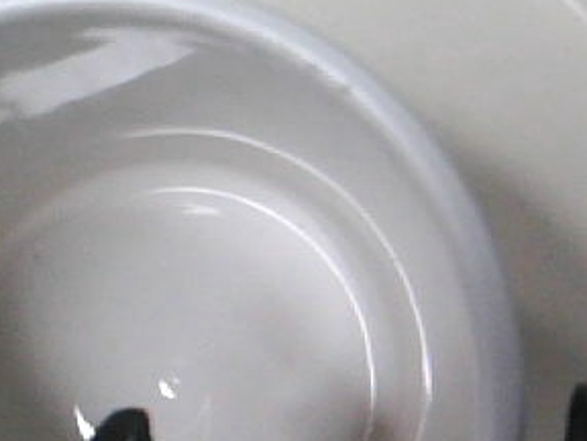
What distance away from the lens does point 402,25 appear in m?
0.20

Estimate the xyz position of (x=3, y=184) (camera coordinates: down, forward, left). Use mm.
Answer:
(-6, 174, 49)

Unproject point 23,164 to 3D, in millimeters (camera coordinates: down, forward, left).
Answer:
(-10, 174, 46)

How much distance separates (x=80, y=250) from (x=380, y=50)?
0.235 ft

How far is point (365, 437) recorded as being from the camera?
192 mm

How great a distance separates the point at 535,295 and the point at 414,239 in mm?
74

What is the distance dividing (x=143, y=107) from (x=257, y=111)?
0.081 ft

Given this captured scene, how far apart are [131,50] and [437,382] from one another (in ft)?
0.30

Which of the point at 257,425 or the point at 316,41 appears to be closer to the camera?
the point at 316,41

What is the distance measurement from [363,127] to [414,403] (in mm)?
84

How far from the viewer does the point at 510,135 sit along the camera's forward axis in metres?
0.20

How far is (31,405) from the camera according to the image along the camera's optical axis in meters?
0.19

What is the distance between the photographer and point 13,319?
194mm

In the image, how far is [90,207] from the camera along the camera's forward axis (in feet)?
0.65

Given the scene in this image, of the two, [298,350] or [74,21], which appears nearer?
[74,21]

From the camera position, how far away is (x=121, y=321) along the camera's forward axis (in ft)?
0.64

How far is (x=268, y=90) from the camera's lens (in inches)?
5.45

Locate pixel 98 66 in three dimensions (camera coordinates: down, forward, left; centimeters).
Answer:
(-2.1, 13.9, 2.7)

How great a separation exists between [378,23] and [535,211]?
50 mm

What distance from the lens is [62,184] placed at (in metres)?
0.19

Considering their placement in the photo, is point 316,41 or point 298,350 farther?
point 298,350
